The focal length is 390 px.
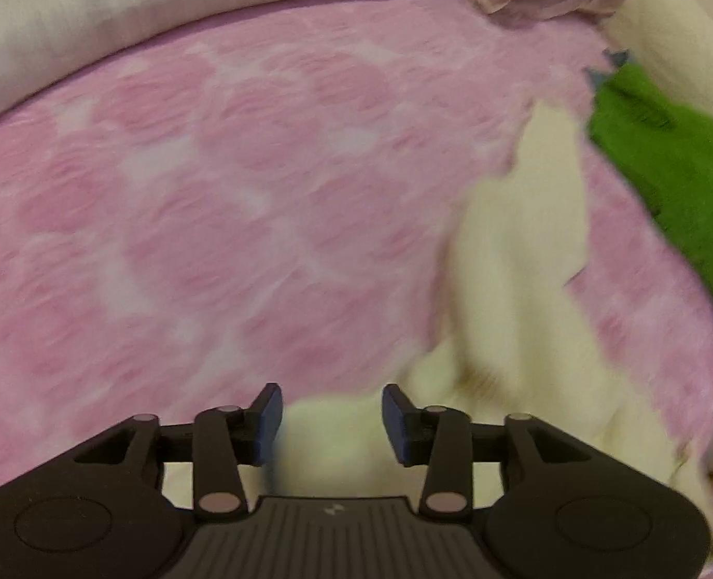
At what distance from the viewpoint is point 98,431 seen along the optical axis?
0.23 metres

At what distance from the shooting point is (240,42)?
1.232 ft

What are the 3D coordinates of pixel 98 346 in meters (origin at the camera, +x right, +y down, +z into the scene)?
(-0.197, 0.042, 0.252)

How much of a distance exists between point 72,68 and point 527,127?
553 mm

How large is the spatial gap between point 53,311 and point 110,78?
26.7 cm

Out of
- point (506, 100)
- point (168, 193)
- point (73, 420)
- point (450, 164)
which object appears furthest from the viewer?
point (506, 100)

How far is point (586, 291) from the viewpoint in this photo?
35.7cm

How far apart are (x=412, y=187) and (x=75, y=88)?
38.9 cm

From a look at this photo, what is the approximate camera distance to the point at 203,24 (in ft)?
1.24

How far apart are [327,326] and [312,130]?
0.631 ft

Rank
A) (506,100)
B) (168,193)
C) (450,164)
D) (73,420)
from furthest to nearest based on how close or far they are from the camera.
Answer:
(506,100)
(450,164)
(168,193)
(73,420)

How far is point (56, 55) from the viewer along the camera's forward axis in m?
0.28

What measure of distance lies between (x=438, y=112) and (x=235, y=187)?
237mm

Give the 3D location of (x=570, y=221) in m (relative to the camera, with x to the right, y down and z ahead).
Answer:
(0.229, -0.074, 0.372)

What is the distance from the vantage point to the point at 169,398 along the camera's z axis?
0.824 feet

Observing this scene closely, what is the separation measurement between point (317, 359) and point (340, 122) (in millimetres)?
232

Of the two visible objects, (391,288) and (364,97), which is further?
(364,97)

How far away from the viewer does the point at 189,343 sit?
0.27 meters

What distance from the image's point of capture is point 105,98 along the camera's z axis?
318mm

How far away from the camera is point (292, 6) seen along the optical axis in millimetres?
414

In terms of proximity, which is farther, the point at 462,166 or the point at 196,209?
the point at 462,166

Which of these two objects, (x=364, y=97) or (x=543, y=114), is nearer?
(x=364, y=97)

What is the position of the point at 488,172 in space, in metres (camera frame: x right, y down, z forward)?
(0.138, -0.122, 0.381)
